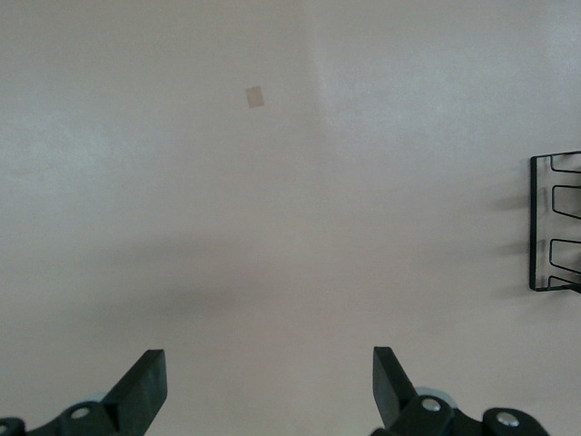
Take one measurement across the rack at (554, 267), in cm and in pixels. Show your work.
Real size ~ 22.7 cm
Opposite edges: (555, 153), (555, 290)
Apparent size = 290 - 153 = 137 px
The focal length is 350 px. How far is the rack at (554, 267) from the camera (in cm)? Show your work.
Depth = focal length * real size / apparent size = 350 * 22.7 / 137 = 58.0 cm
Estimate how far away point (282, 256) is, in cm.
58.1
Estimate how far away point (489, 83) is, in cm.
54.1
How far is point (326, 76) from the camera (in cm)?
53.8
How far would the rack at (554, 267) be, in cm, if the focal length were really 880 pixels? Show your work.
Depth = focal length * real size / apparent size = 880 * 22.7 / 137 = 145.8 cm
